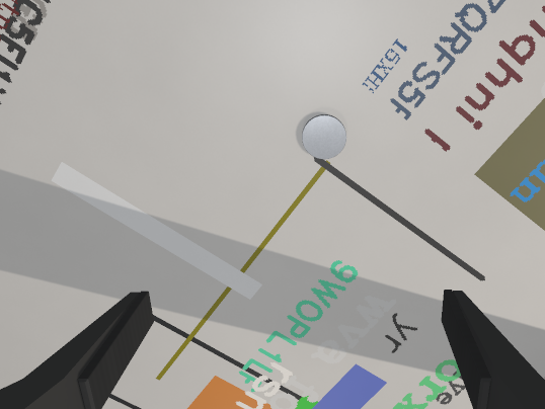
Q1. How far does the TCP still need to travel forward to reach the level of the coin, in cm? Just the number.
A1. 11.2

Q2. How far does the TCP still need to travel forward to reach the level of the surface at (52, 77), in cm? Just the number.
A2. 10.8

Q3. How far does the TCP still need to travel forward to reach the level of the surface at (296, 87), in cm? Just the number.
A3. 11.3

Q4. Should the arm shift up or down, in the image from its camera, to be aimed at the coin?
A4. up

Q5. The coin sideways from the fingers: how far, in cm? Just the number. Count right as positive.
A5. 0.6

